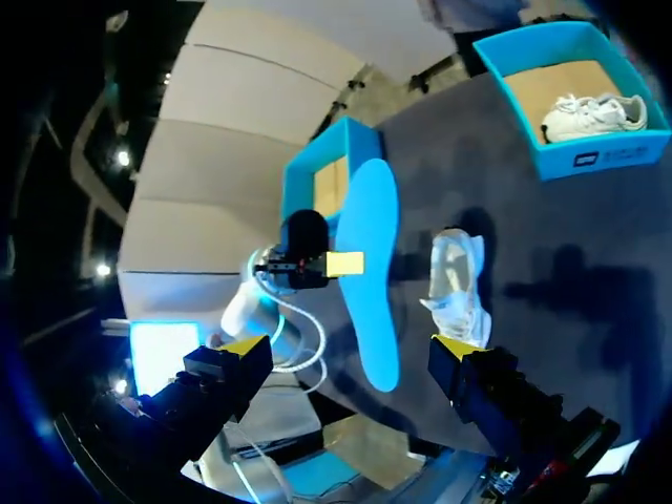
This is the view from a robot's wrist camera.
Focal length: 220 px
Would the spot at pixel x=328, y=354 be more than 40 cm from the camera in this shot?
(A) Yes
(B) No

(A)

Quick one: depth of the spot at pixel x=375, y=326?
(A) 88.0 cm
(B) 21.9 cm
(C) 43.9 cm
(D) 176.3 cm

(B)

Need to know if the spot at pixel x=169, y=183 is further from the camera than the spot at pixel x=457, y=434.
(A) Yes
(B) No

(A)

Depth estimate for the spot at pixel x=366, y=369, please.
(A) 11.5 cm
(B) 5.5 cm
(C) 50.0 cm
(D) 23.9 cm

(D)

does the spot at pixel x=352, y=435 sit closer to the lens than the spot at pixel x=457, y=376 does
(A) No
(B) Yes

(A)

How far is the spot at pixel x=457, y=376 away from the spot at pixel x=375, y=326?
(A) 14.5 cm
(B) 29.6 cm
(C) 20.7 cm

(A)

